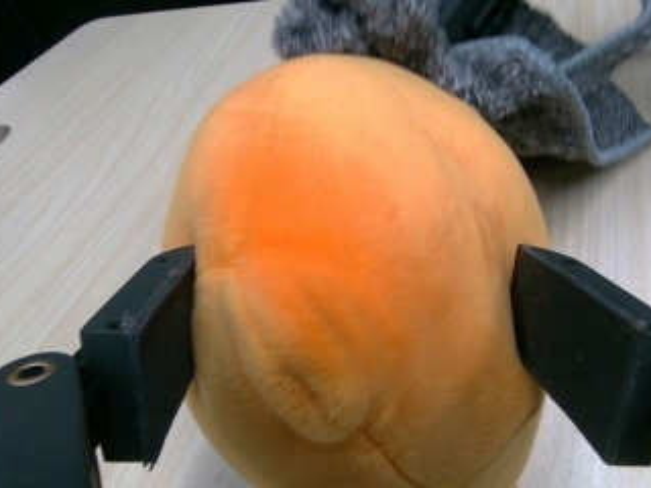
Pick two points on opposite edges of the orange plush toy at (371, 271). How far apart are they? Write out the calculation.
Physical span ≈ 6.5 cm
Endpoints: (198, 271), (511, 271)
Span in the image = 511 - 198 = 313 px
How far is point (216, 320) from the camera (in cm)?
8.0
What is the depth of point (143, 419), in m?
0.066
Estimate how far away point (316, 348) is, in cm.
7.4
